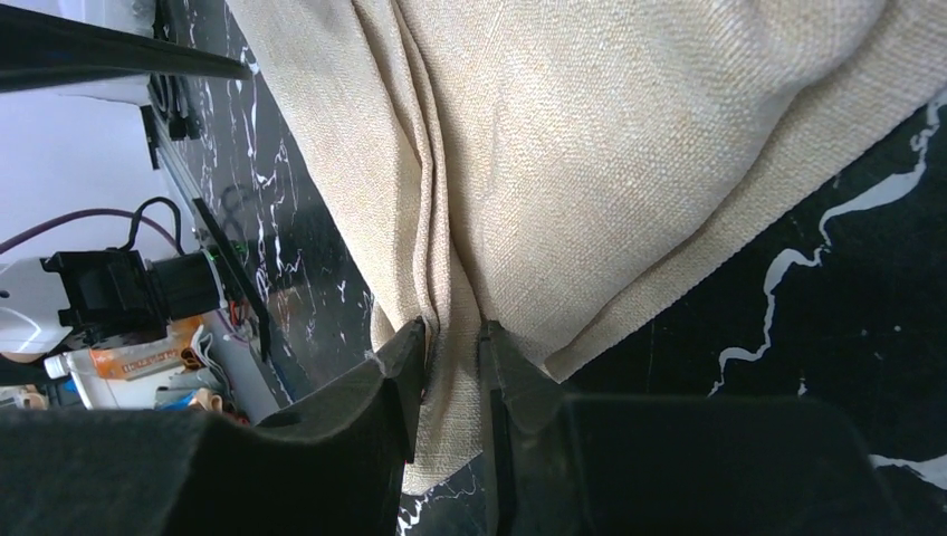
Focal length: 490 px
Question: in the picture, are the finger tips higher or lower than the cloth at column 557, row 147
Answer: The finger tips are lower in the picture.

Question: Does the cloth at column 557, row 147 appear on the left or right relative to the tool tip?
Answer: Right, no doubt.

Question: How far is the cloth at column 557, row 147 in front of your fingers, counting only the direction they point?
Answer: 1.0 cm or so.

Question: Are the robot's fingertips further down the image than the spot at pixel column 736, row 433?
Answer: No.

